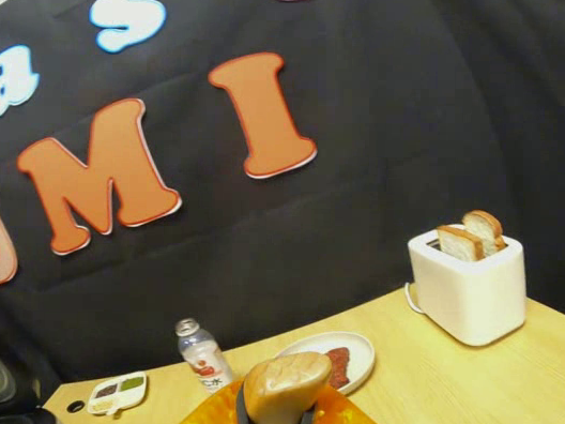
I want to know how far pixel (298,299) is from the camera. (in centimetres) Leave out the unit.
76.8
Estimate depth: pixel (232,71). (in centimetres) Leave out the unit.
68.8
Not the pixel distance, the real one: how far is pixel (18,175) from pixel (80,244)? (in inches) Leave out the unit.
10.7
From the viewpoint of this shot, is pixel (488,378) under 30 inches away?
Yep
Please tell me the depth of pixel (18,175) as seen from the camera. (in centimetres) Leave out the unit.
66.2
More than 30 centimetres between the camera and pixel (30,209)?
Yep
